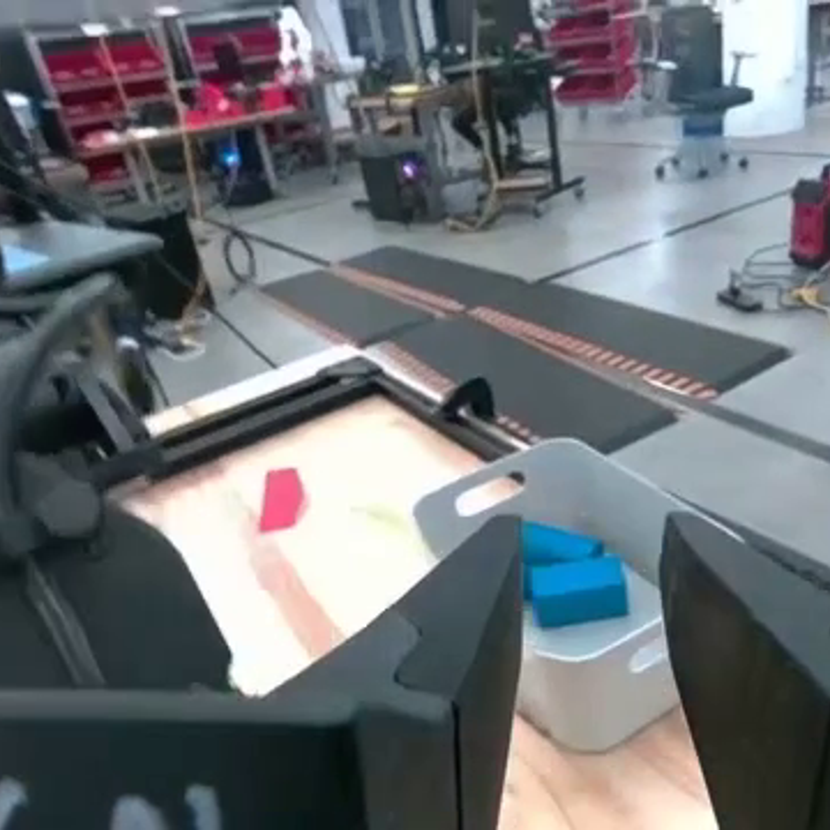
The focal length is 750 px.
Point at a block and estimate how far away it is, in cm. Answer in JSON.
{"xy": [577, 589], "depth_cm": 48.3}
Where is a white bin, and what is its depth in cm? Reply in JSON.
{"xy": [598, 690], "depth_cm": 39.0}
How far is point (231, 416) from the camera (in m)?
0.827
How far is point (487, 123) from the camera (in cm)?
500.6
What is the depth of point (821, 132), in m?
5.616
